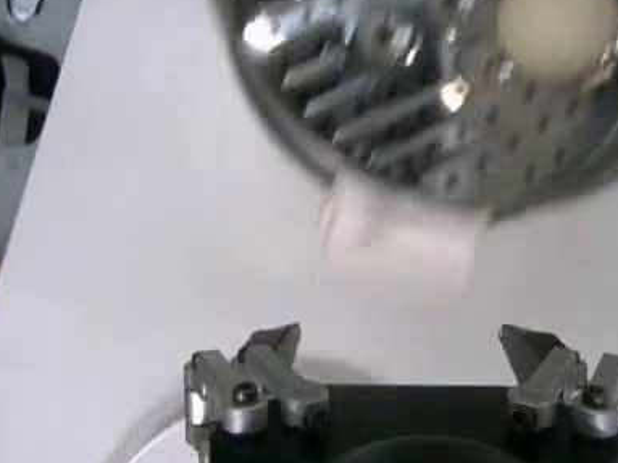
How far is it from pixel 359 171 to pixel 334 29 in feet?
0.393

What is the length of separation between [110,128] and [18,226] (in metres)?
0.110

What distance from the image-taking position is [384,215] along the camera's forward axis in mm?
273

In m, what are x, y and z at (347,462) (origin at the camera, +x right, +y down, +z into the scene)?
(0.010, 0.056, 0.131)

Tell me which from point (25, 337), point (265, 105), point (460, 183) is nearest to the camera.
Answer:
point (265, 105)

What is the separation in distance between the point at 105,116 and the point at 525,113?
34.9 centimetres

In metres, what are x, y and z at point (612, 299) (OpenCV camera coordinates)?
(0.287, 0.065, 0.470)

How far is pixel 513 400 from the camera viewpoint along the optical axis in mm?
145

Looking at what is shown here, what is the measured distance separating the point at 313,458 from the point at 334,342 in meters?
0.338

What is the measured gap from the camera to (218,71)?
1.575ft

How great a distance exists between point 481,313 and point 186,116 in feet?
1.042

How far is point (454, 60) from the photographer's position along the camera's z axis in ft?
1.096

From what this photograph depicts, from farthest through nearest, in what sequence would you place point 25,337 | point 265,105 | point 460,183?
point 25,337, point 460,183, point 265,105

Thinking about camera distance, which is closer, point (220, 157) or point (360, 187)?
point (360, 187)

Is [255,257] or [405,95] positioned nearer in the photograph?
[405,95]

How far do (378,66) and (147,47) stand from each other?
24.3 cm

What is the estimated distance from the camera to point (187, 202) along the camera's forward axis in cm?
47.4

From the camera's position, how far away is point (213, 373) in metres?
0.167

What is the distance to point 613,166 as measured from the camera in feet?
0.851

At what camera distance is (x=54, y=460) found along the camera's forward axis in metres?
0.463

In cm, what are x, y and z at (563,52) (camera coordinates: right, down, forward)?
(15.5, -10.9, 30.1)

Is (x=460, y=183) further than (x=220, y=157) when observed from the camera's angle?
No

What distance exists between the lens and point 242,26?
0.337 metres
